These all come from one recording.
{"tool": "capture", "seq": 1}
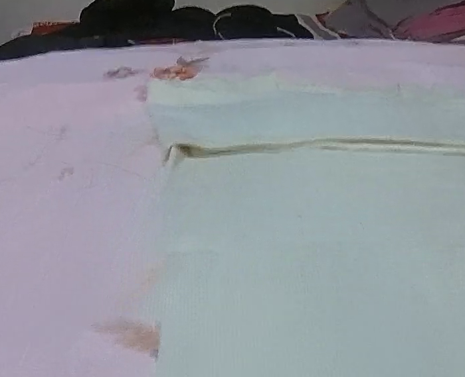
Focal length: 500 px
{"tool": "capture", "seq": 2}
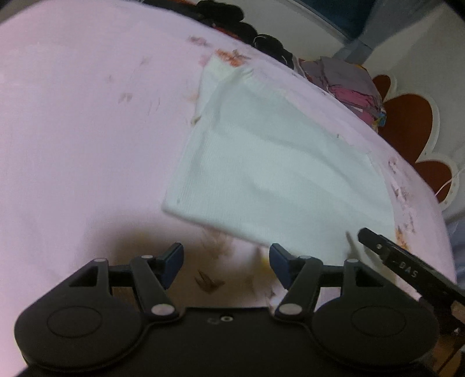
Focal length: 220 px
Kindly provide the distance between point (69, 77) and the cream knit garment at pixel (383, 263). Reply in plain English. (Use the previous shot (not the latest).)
A string stretched from point (69, 77) to the cream knit garment at pixel (383, 263) would measure 45.1 centimeters.
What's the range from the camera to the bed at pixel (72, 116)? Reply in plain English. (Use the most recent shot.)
The depth of the bed at pixel (72, 116) is 15.4 centimeters.
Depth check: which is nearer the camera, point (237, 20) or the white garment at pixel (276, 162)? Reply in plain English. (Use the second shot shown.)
Looking at point (237, 20) and the white garment at pixel (276, 162), the camera sits closer to the white garment at pixel (276, 162).
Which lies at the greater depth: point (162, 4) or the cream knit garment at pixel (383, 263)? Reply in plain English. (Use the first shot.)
Seen from the camera, of point (162, 4) and the cream knit garment at pixel (383, 263) the further one is point (162, 4).
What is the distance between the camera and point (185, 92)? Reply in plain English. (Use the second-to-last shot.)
Point (185, 92) appears at a camera distance of 51.3 centimeters.
